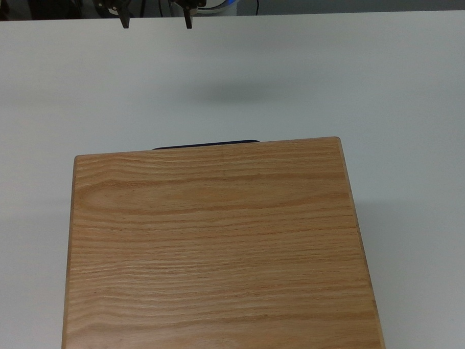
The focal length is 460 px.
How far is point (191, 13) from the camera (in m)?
0.64
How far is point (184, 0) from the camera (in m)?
0.61
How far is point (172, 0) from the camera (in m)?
0.60
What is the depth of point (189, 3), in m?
0.62
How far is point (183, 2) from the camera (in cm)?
61.3
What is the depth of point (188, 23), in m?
0.65
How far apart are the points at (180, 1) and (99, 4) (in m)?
0.11
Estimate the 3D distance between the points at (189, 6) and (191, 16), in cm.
2.5
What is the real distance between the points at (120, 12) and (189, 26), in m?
0.10
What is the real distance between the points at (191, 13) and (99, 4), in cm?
12.4
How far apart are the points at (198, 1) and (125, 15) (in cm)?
11.8
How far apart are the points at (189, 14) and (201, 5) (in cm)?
3.0
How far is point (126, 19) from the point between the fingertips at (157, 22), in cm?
4.3
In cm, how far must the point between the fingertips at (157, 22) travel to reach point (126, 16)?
4.3
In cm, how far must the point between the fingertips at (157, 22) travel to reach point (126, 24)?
4.4
